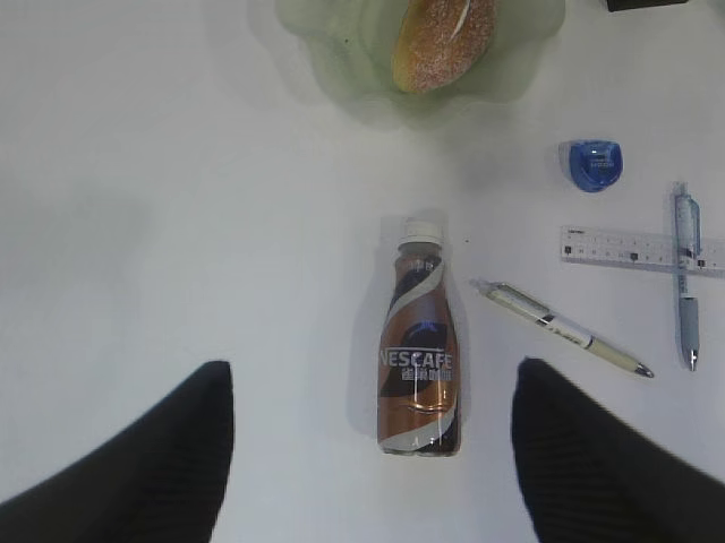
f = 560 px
d(the surface at (77, 233), the surface at (561, 379)) (cm) = 42.5
camera range gap the surface at (48, 151) over the surface at (561, 379) (cm) = 34.3
distance from camera to the surface at (607, 353) (cm) = 42.5
depth reading for the surface at (400, 201) (cm) = 45.0
the surface at (77, 233) depth estimate (cm) = 44.1
the surface at (197, 120) distance from lens (cm) = 45.8
distance camera to the surface at (561, 153) (cm) = 46.0
